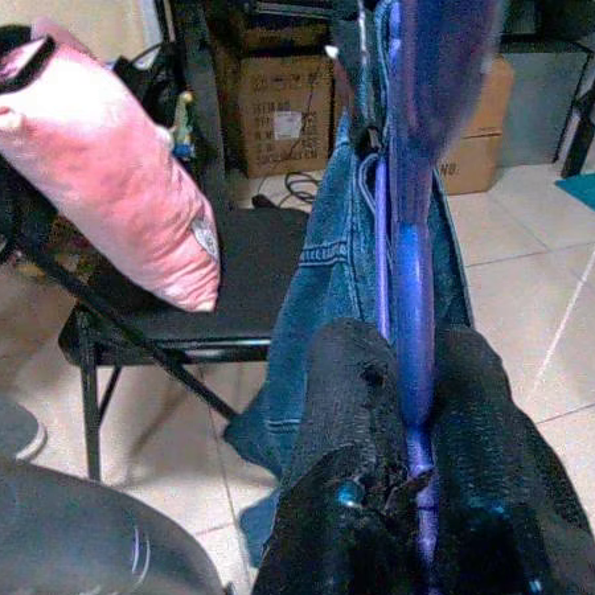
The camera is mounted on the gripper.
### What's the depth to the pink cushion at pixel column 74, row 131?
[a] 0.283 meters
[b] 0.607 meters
b

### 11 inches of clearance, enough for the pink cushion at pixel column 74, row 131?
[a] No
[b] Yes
b

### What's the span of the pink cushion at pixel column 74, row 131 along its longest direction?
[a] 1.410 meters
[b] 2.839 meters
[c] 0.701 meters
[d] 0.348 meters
d

